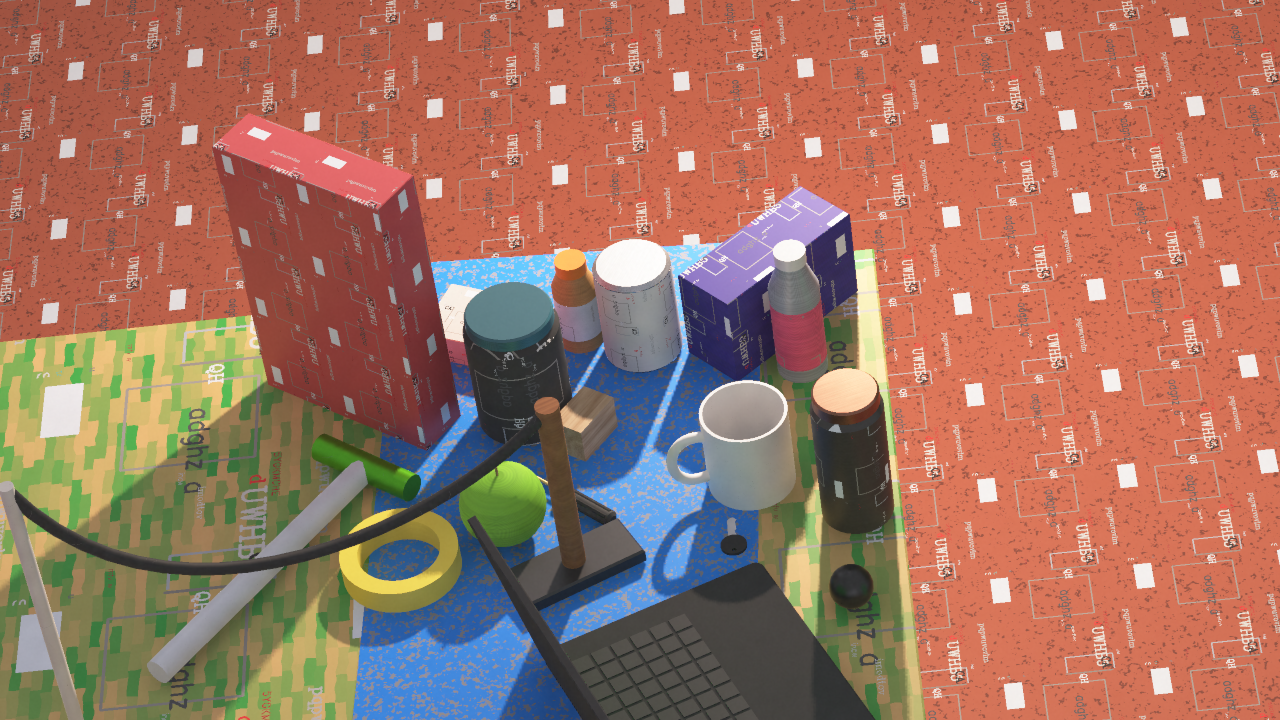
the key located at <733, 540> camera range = 12.5 feet.
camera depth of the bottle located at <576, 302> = 13.1 feet.
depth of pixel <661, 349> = 13.1 feet.
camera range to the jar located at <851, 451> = 12.2 feet.
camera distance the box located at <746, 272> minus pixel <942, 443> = -3.2 feet.
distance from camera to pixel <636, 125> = 17.7 feet.
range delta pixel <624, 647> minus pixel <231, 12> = -6.4 feet.
